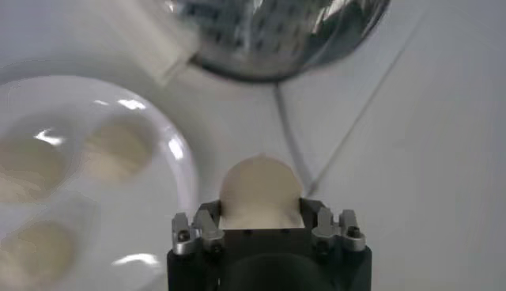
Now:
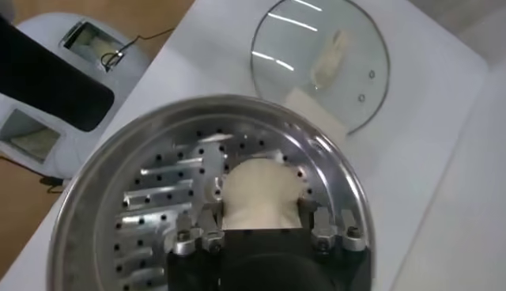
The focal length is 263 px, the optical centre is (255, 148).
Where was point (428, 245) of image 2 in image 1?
[372, 111]
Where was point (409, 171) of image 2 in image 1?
[375, 47]
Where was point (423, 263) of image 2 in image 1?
[365, 123]
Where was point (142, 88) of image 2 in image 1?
out of view
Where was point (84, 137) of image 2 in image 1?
out of view
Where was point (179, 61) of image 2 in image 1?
out of view
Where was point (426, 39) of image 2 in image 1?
out of view
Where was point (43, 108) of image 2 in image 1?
out of view
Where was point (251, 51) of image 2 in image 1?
out of view
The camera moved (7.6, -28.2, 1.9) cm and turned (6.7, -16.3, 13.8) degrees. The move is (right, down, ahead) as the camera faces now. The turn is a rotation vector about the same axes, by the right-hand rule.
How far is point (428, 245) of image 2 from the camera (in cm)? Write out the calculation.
Match in image 1: (372, 111)
Lens distortion: small
Without the rotation = (372, 111) rotated by (-6.7, 16.3, -13.8) degrees = (462, 97)
Shift in y = 97 - 245 = -148 px
Pixels from centre = 97 - 148 = -51 px
Depth = (focal length * move down - pixels from centre * move ahead) / shift = (263 * (-28.2) - (-51) * 1.9) / (-148) = (-7416.6 - (-96.9)) / (-148) = -7319.7 / (-148) = 49.5 cm
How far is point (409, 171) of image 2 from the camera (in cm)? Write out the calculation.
Match in image 1: (375, 47)
Lens distortion: small
Without the rotation = (375, 47) rotated by (-6.7, 16.3, -13.8) degrees = (442, 28)
Shift in y = 28 - 171 = -143 px
Pixels from centre = 28 - 148 = -120 px
Depth = (focal length * move down - pixels from centre * move ahead) / shift = (263 * (-28.2) - (-120) * 1.9) / (-143) = (-7416.6 - (-228)) / (-143) = -7188.6 / (-143) = 50.3 cm
